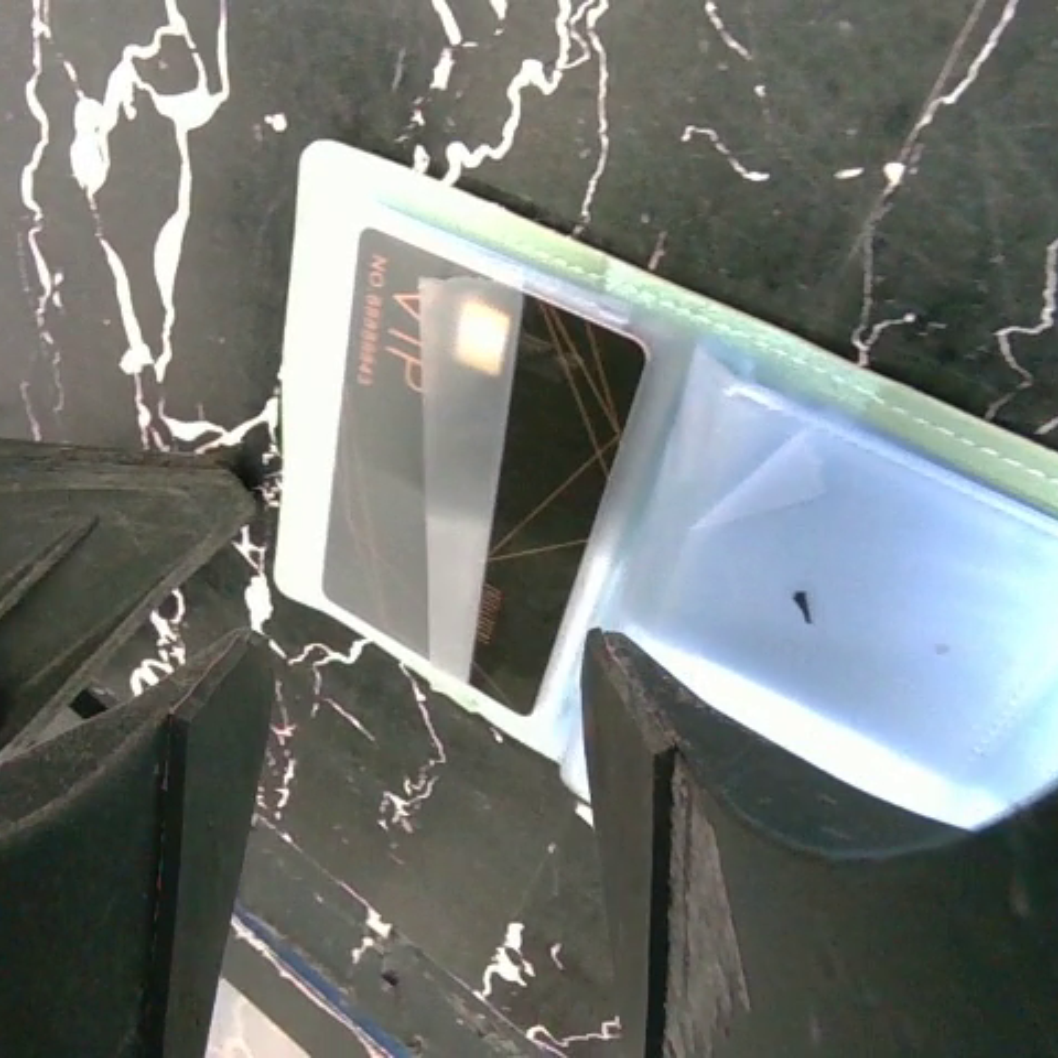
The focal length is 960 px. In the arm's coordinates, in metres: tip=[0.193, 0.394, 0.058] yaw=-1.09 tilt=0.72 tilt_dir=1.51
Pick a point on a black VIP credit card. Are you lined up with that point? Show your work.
Black VIP credit card: pixel (576, 358)
Going straight down, the gripper lands at: (532, 564)
Error right in the picture: about 0.007 m
Error up in the picture: about 0.040 m
Picture right, in the arm's axes = (cos(yaw), sin(yaw)) = (cos(-1.09), sin(-1.09)) = (0.462, -0.887)
Picture up, in the arm's axes = (-sin(yaw), cos(yaw)) = (0.887, 0.462)
Move = error right * picture right + error up * picture up = 0.007 * (0.462, -0.887) + 0.040 * (0.887, 0.462) = (0.039, 0.012) m
Target = tip + move = (0.193, 0.394) + (0.039, 0.012) = (0.232, 0.406) m
Distance to move = sqrt(0.039^2 + 0.012^2) = 0.041 m
Lined up (within 0.02 m)? 0.041 >= 0.02, so no
